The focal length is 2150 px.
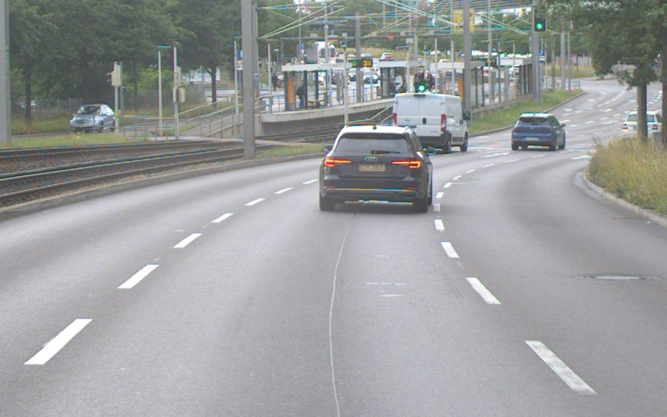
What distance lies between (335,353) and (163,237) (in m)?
12.5

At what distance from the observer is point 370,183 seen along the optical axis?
111ft

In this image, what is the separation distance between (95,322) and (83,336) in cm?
106

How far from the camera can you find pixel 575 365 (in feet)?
45.4

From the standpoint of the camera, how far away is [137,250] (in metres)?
23.9

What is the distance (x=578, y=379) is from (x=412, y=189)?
21.0 m

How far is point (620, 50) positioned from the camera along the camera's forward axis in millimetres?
63051

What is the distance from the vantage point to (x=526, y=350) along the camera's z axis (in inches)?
579

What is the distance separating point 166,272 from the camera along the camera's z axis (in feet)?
69.2

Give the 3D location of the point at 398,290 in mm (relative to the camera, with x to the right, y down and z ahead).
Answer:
(575, 723, 19114)

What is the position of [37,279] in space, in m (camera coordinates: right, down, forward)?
(-2.72, 0.65, 19.75)

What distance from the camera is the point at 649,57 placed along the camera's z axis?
210 feet

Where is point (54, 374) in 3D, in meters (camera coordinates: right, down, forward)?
(-1.66, 0.98, 12.82)

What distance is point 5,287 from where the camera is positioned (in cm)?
1897

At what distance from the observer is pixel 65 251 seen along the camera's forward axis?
23.6 meters
